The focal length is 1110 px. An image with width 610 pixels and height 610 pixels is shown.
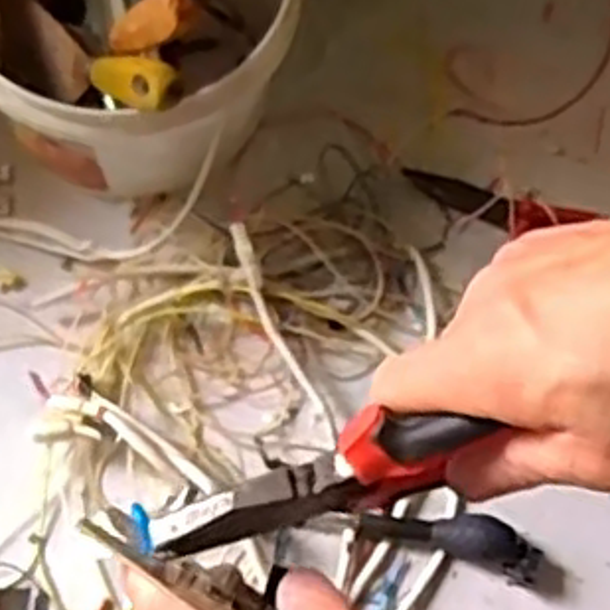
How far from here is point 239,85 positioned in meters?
0.692

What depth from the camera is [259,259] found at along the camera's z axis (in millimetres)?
762

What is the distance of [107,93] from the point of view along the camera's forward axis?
686mm

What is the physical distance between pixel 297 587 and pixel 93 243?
1.543 ft

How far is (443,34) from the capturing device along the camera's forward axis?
87.1cm

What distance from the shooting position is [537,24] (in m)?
0.879

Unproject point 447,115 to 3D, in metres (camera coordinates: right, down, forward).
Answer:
(0.110, -0.147, 0.847)

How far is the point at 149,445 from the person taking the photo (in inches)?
27.54

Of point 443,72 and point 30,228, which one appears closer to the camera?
point 30,228

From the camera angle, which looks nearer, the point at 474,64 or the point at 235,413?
the point at 235,413

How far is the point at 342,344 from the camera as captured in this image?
776mm

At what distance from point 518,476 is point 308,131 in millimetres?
508

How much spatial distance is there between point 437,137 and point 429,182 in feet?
0.158

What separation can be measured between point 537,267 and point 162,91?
1.174 feet

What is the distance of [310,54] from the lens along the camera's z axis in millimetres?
852

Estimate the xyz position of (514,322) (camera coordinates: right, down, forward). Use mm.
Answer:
(61, 5, 325)

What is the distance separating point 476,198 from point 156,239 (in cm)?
23.5

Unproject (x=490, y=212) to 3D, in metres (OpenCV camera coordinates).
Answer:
(0.136, -0.069, 0.812)

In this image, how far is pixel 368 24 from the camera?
34.12 inches

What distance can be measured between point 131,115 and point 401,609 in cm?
35.6
